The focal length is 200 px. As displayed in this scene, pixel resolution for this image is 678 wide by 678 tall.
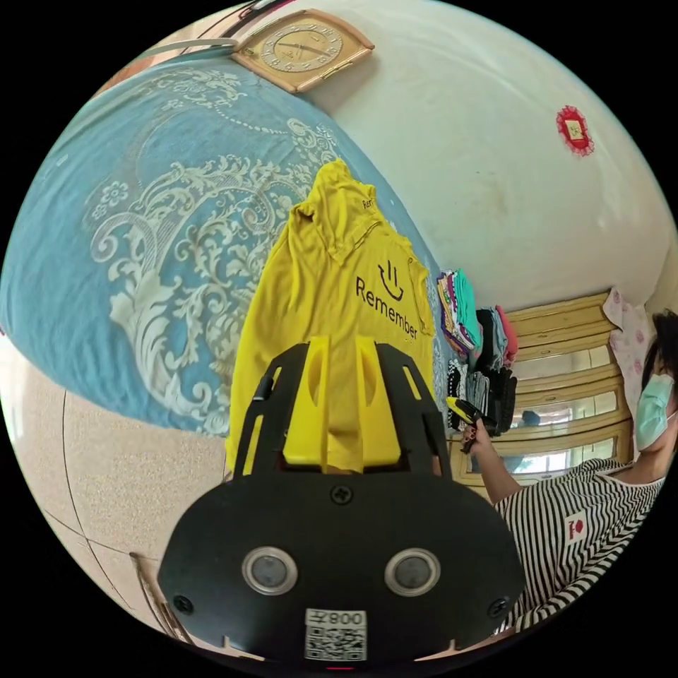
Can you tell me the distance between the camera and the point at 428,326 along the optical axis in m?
1.02

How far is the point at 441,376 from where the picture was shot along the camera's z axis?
1.19 meters

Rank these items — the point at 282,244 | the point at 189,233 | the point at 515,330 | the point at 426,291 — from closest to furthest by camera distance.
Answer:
the point at 189,233 < the point at 282,244 < the point at 426,291 < the point at 515,330

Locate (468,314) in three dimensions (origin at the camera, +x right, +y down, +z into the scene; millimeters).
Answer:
(1005, -235, 1353)

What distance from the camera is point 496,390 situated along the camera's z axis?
58.21 inches

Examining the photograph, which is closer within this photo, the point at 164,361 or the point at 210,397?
the point at 164,361

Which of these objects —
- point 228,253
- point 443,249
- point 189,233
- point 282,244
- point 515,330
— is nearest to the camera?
point 189,233

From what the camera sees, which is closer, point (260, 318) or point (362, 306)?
point (260, 318)

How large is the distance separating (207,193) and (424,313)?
3.456 feet

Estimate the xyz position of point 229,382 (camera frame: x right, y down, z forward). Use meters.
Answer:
(-0.179, 0.061, 0.286)

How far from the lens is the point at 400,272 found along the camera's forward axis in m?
0.89

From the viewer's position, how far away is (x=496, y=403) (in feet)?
4.64

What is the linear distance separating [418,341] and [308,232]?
0.70 m

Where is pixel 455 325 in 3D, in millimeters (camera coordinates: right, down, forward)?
(854, -139, 1326)

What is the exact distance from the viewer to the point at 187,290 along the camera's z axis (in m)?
0.25

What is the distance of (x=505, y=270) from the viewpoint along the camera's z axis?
1.54 meters

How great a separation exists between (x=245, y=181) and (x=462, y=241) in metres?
1.76

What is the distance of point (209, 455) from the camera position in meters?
0.86

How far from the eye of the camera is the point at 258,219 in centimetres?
36.6

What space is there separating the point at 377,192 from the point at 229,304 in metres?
1.05

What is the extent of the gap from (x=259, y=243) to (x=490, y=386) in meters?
2.12

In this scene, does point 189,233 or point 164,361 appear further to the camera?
point 189,233

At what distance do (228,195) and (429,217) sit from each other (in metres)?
1.53
